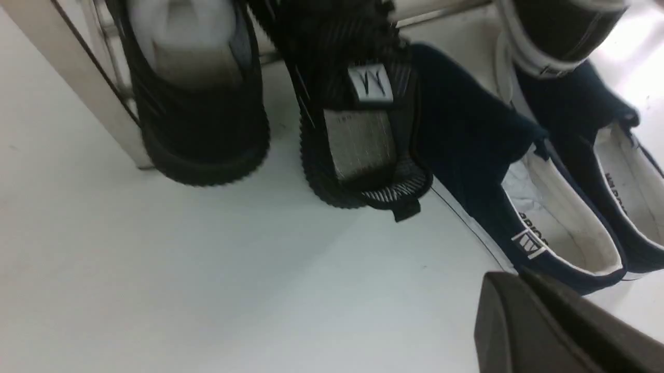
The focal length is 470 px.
[request] How far does point (337, 131) lie from the point of view of this shot? Round it.
[reply] 12 inches.
[request] What's the depth of point (601, 266) in this frame? Round it.
[reply] 14 inches.
[request] What distance separates point (58, 182) from the camera? Round it.
[reply] 16 inches.
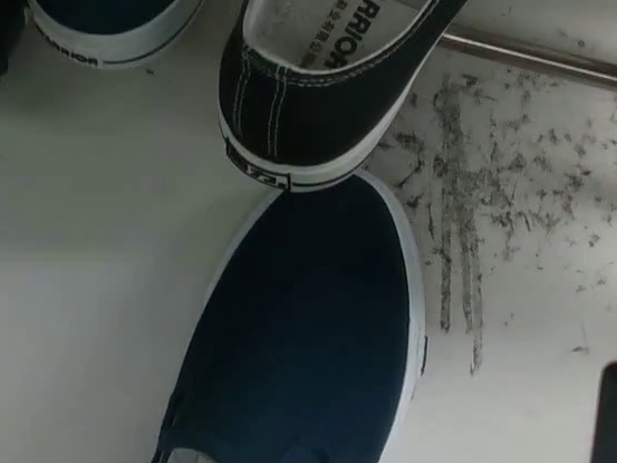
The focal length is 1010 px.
[request] How far does point (131, 304) lie from the point of view of this shot? Round it.
[reply] 19 inches.
[request] What's the depth of point (41, 439) in this frame? Round it.
[reply] 18 inches.
[request] What distance separates point (84, 41) from the camera? Round it.
[reply] 16 inches.
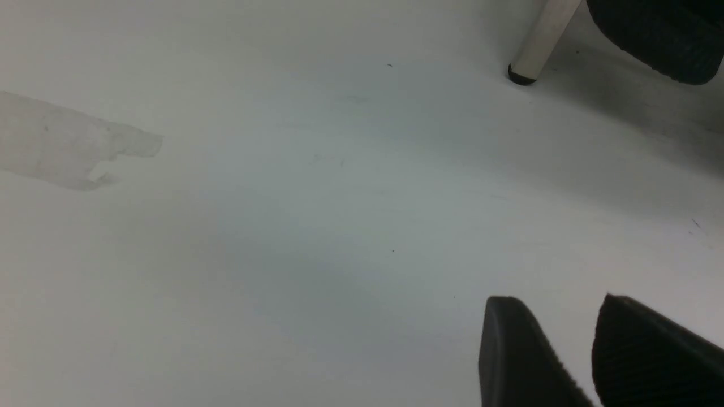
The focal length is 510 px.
[request] How far does point (156, 236) lie from the point of view of this shot? Round it.
[reply] 9 inches.
[request] What's the depth of point (35, 224) in this frame? Round it.
[reply] 9 inches.
[request] What distance separates point (698, 190) from the camera? Round it.
[reply] 15 inches.
